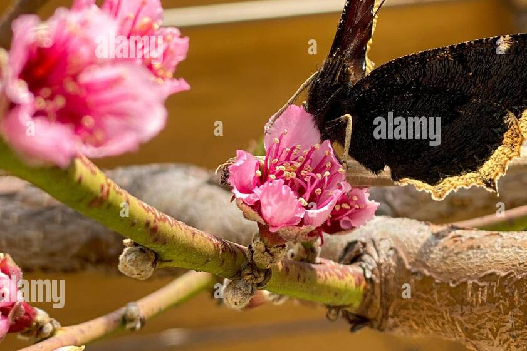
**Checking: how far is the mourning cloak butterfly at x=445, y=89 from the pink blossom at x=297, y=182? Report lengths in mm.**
30 millimeters

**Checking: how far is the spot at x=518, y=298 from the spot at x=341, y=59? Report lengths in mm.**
42 millimeters

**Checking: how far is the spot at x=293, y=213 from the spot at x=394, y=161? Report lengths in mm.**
27 millimeters

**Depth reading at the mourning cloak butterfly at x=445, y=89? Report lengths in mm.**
172 millimeters

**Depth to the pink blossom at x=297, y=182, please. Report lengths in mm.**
154 millimeters

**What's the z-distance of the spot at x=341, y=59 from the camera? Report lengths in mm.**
166 millimeters

